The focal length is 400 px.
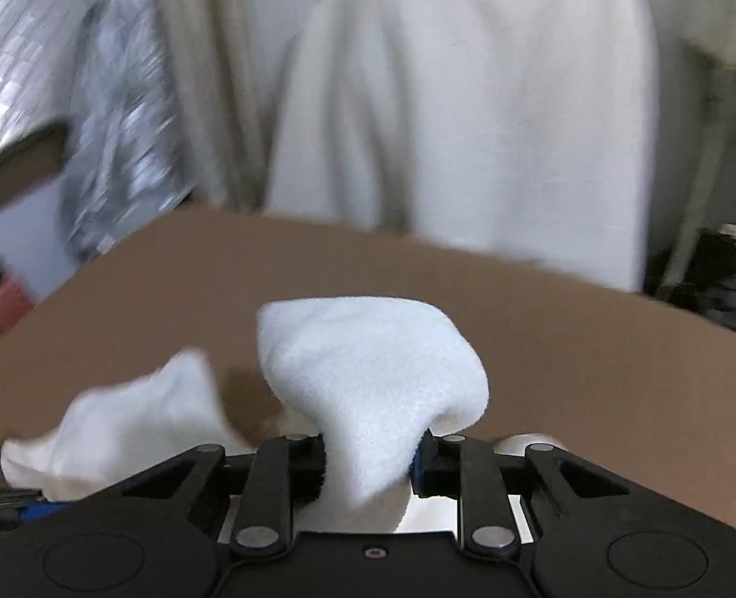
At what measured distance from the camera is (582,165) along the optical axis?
0.65 metres

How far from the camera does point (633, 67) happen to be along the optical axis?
1.788 feet

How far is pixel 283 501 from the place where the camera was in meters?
0.07

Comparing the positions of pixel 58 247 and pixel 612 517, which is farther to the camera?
pixel 58 247

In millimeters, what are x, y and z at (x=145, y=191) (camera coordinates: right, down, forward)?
(-714, -353, 1123)

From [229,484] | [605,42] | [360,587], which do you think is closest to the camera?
[360,587]

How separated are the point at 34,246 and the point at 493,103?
4.234 feet

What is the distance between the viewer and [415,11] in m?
0.61

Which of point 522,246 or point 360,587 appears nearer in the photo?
point 360,587

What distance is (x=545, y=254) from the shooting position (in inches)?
28.61

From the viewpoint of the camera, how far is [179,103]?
3.677ft

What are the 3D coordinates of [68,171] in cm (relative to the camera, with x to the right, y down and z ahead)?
(-88.9, -39.4, 91.0)

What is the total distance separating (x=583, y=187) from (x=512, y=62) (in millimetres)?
271

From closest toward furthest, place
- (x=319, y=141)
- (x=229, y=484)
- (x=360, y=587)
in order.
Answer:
(x=360, y=587)
(x=229, y=484)
(x=319, y=141)

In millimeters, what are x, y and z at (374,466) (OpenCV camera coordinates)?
(1, 42, 96)

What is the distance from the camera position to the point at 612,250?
683mm

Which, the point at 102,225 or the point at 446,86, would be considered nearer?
the point at 446,86

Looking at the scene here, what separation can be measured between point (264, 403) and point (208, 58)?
4.166ft

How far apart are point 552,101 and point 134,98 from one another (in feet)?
3.82

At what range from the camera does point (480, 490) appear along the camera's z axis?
69mm

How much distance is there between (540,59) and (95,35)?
1.22 m

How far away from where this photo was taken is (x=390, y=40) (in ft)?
2.18

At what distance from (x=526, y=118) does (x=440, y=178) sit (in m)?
0.20
